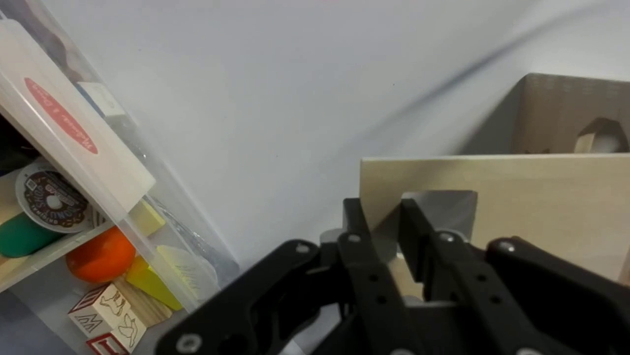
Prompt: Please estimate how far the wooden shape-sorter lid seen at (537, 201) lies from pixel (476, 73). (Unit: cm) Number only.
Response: 14.6

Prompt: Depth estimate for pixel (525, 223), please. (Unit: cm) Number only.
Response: 16.4

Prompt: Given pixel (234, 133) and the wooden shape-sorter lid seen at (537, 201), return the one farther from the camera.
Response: pixel (234, 133)

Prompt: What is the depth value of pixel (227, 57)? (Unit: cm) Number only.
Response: 27.6

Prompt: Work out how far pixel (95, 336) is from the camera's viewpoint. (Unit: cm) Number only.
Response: 31.7

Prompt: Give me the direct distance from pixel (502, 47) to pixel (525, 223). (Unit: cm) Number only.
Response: 16.0

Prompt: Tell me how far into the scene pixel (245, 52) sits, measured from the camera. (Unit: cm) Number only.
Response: 27.4

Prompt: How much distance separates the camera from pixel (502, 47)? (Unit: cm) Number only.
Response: 26.6

